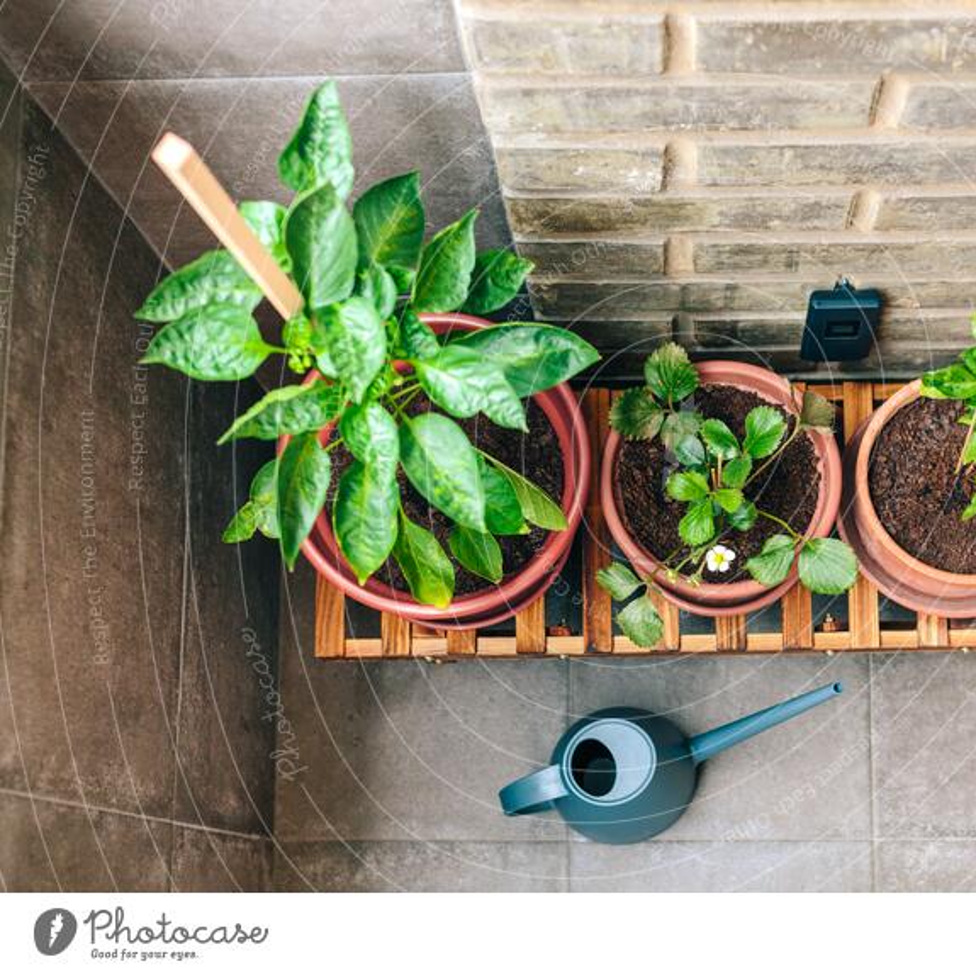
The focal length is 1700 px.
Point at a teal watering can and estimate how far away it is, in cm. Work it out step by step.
Location: (635, 768)
Edges: (506, 812), (842, 689)
Apparent span = √((842 − 506)² + (812 − 689)²) = 358 px
True span ≈ 37.1 cm
Distance = focal length × true span / apparent span = 1700 × 37.1 / 358 = 176.2 cm
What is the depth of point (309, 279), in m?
1.33
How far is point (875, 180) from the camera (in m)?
1.55
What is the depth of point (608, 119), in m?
1.47
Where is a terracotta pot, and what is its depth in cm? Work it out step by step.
Location: (510, 586)
Edges: (370, 606), (588, 433)
Apparent span = √((588 − 370)² + (606 − 433)²) = 278 px
True span ≈ 26.8 cm
Distance = focal length × true span / apparent span = 1700 × 26.8 / 278 = 163.9 cm
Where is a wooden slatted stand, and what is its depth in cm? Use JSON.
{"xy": [723, 627], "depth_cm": 176.6}
